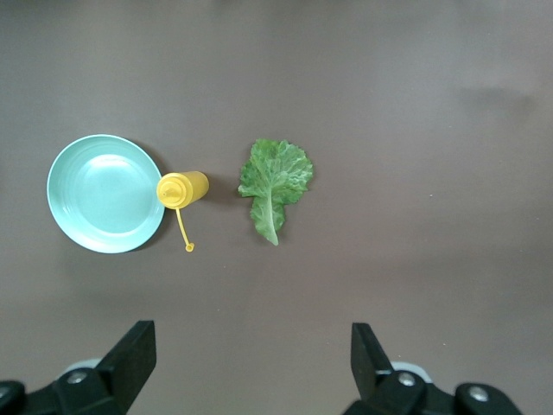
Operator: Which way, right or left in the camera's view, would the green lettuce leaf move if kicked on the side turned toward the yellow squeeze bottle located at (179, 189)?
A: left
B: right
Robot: B
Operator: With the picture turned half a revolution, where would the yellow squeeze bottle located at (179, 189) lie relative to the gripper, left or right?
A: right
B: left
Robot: A
